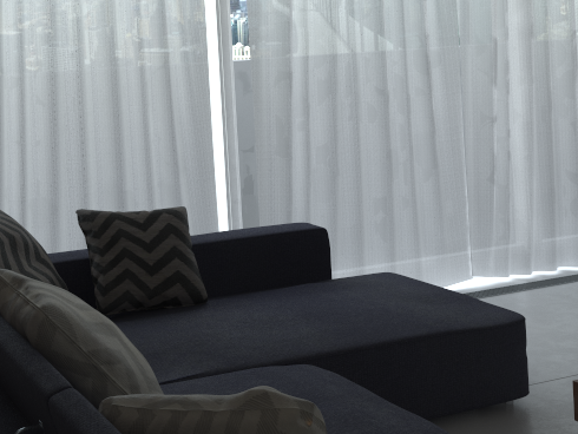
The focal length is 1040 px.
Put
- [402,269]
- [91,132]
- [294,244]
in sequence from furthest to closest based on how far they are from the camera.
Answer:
[402,269] → [91,132] → [294,244]

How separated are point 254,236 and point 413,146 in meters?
1.29

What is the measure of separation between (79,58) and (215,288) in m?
1.12

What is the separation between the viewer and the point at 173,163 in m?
4.44

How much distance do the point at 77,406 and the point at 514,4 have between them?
3919 millimetres

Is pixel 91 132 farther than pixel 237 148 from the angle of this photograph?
No

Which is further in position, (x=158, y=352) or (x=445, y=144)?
(x=445, y=144)

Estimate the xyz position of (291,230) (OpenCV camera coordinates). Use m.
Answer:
(0.01, 0.05, 4.06)

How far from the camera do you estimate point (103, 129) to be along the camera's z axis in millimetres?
4330

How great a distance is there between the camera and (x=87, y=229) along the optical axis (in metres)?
3.65

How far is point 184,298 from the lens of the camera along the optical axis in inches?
143

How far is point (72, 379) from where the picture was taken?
226 centimetres

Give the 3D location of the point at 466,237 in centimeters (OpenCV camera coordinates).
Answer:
(85, 9, 519)

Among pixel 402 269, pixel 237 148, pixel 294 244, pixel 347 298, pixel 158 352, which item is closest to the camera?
pixel 158 352

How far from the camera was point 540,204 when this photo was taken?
540 centimetres

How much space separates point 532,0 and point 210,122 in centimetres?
179

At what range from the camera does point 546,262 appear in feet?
17.8

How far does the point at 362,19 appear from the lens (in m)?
4.82

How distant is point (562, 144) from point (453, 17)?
3.04ft

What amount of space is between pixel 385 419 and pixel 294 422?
93cm

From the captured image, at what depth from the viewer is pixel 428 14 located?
4969 millimetres

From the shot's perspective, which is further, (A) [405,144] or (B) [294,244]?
(A) [405,144]

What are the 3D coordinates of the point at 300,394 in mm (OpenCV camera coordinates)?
(24, 449, 2778)
